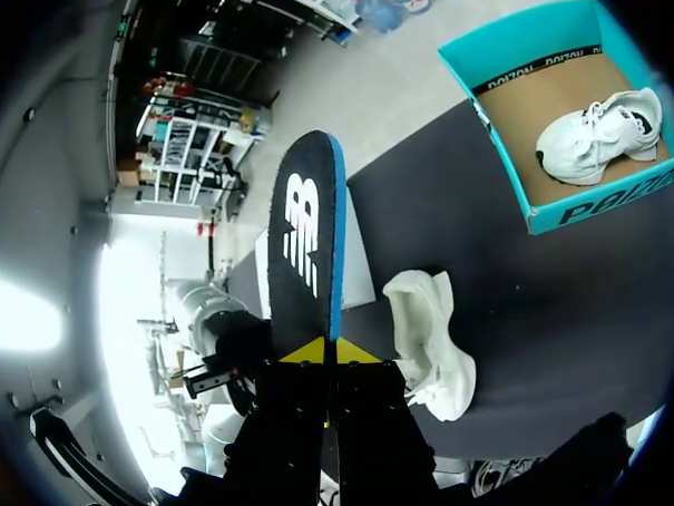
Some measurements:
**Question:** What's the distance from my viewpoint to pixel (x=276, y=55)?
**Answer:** 322.2 cm

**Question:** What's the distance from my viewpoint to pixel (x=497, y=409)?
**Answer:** 27.7 cm

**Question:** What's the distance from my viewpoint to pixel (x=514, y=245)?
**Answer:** 30.1 cm

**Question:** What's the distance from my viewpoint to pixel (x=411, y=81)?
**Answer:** 126.5 cm

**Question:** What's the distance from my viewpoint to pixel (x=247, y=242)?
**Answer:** 316.9 cm

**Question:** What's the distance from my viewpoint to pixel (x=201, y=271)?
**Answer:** 423.7 cm

